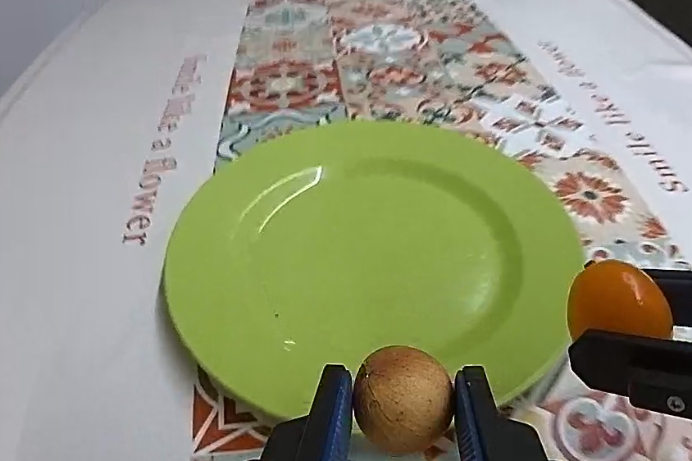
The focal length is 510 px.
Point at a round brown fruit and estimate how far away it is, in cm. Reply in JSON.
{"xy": [402, 411], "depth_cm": 11.2}
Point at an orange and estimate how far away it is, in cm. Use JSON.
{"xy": [618, 303], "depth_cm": 13.7}
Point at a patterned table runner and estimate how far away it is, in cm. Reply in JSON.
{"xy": [399, 63], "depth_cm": 45.3}
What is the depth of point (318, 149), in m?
0.32
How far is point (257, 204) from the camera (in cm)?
28.5
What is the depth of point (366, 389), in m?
0.12
